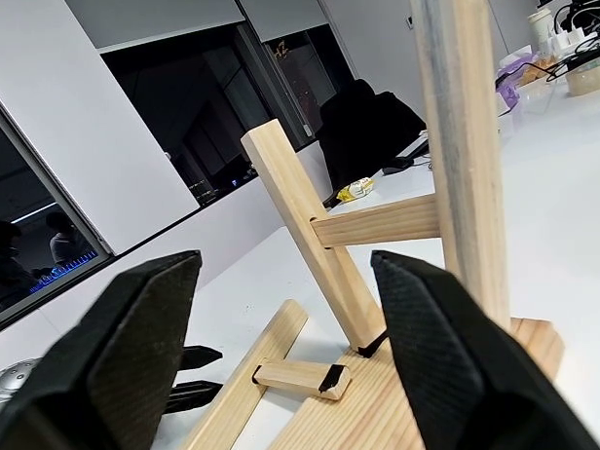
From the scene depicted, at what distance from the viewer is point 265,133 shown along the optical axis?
0.863 feet

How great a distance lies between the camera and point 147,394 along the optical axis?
2.67 inches

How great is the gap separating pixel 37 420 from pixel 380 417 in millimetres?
203

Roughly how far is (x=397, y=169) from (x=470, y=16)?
31.44 inches

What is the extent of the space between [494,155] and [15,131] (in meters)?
1.740

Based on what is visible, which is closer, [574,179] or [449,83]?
[449,83]

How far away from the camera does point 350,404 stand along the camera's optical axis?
21.6cm

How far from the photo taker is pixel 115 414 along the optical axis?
0.188ft

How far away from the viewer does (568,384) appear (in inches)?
6.93

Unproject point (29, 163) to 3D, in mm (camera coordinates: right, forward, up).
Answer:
(-1180, 1275, 270)

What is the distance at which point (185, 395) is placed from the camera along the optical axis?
298mm

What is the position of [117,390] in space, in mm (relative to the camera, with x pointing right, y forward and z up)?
(-37, 58, -34)

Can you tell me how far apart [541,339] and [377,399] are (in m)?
0.113

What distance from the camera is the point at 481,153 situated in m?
0.142

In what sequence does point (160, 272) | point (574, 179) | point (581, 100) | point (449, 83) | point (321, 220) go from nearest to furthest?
point (160, 272) → point (449, 83) → point (321, 220) → point (574, 179) → point (581, 100)

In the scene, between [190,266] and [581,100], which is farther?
[581,100]

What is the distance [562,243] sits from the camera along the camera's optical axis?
28.8 centimetres

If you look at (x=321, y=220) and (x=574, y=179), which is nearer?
(x=321, y=220)

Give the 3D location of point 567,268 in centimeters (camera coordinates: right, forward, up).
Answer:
(23.2, 25.9, -3.8)

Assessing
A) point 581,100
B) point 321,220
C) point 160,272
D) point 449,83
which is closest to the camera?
point 160,272

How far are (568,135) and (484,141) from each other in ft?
1.714

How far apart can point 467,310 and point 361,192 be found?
2.632 feet

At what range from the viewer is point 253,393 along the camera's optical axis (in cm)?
30.6
